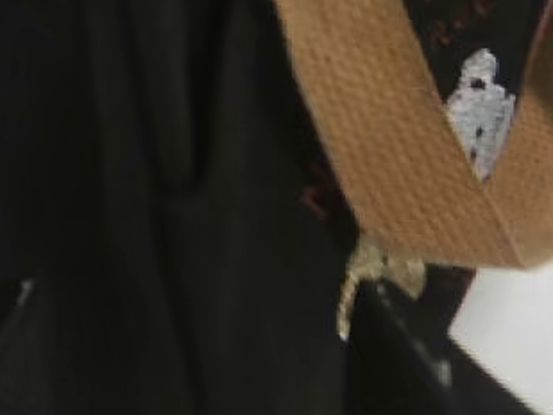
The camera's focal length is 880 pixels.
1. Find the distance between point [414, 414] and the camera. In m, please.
0.094
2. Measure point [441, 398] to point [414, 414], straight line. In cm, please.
0.5
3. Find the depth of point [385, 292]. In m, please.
0.115
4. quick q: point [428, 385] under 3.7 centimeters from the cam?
no
